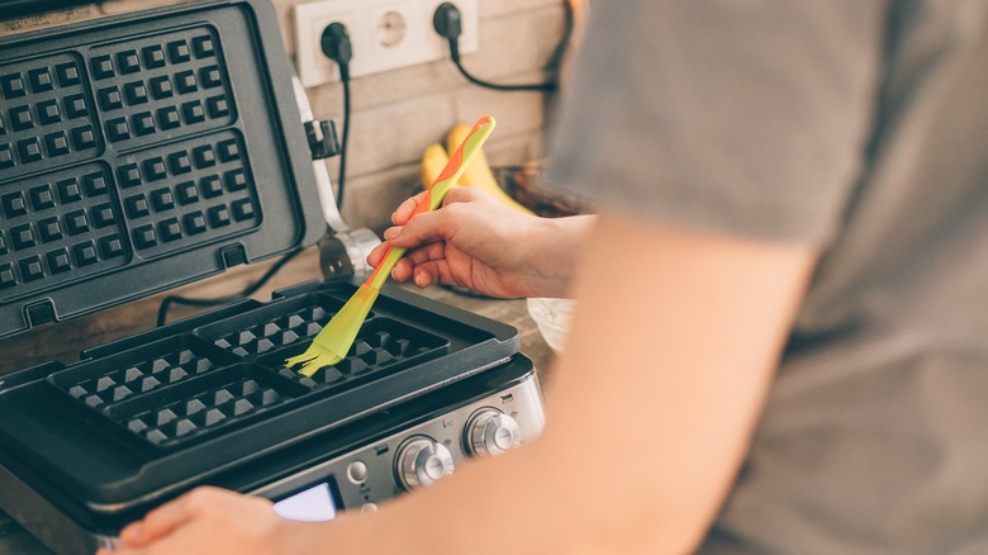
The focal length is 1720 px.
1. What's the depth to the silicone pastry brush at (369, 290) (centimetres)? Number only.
106.8
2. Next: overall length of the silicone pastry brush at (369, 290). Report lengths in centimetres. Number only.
19.5
